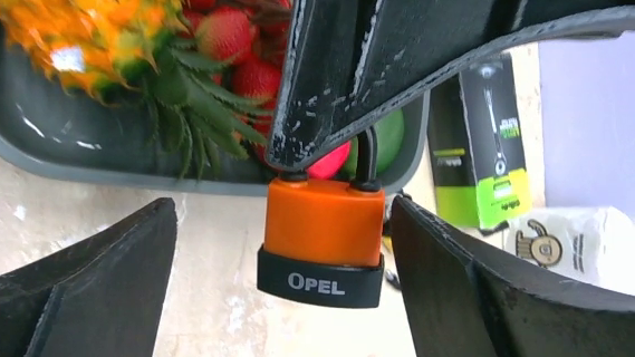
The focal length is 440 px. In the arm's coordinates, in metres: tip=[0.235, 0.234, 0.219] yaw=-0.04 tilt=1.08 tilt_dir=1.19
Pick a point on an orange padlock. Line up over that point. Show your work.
Orange padlock: at (323, 242)
Where the gripper would land: (282, 206)
Offset right in the picture: about 0.008 m
Offset up in the picture: about -0.012 m
Picture right, in the arm's axes = (cos(yaw), sin(yaw)) = (cos(-0.04), sin(-0.04)) = (0.999, -0.040)
Picture up, in the arm's axes = (-sin(yaw), cos(yaw)) = (0.040, 0.999)
Move = offset right * picture right + offset up * picture up = 0.008 * (0.999, -0.040) + (-0.012) * (0.040, 0.999) = (0.008, -0.012) m
New position = tip + move = (0.235, 0.234) + (0.008, -0.012) = (0.243, 0.222) m
Length of the move = sqrt(0.008^2 + (-0.012)^2) = 0.014 m
Already lined up (within 0.02 m)? 0.014 < 0.02, so yes
